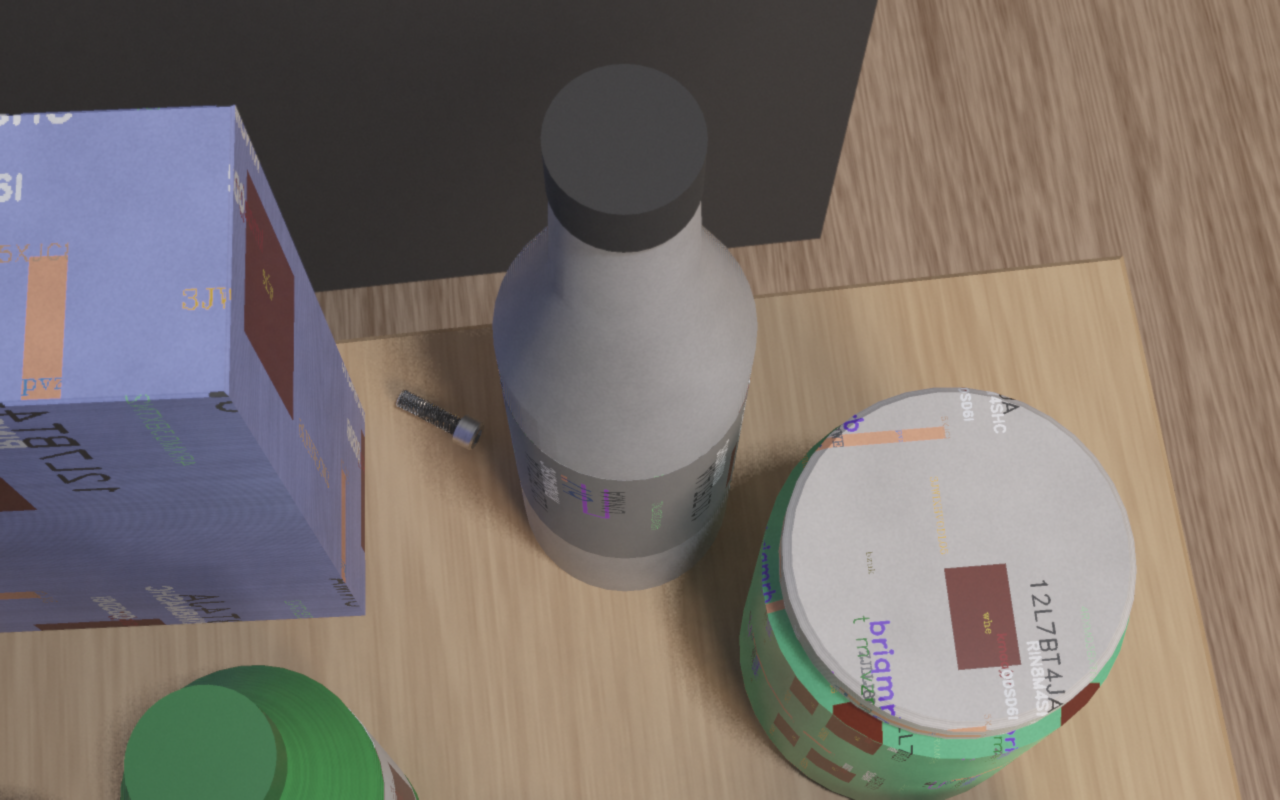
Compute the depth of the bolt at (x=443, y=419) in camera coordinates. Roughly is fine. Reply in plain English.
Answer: Depth: 556 mm.
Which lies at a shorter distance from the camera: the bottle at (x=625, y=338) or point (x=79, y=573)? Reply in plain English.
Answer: The nearer one is the bottle at (x=625, y=338).
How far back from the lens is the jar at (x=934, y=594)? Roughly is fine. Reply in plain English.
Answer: Depth: 424 mm.
